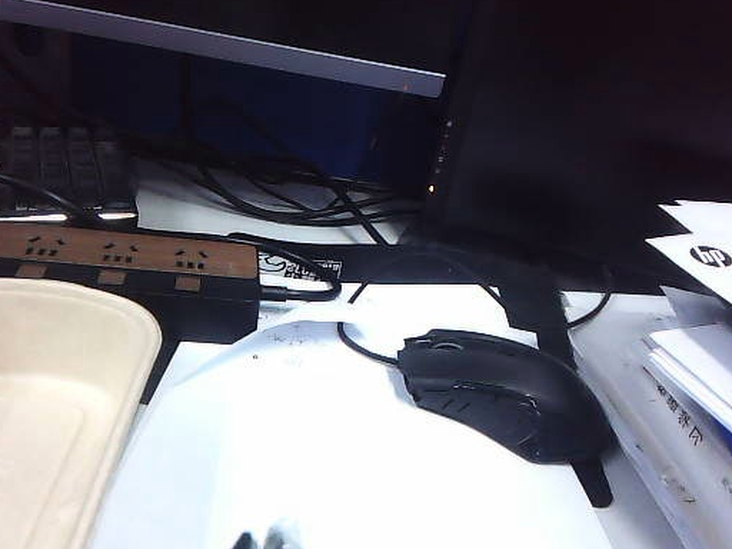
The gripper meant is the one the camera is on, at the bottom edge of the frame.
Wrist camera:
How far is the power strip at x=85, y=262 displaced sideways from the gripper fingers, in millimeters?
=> I'd say 131mm to the left.
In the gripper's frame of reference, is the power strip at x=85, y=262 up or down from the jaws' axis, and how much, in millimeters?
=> For the arm to point straight at the power strip at x=85, y=262, its up/down shift in the end effector's frame is 102mm down.
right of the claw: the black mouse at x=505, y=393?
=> Yes
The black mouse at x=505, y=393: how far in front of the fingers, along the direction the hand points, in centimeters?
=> Approximately 20.3cm.
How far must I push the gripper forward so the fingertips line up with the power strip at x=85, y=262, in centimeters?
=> About 26.1cm, forward only.
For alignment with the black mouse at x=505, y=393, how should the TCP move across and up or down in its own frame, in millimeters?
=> It's 103mm to the right and 147mm down in the gripper's frame.
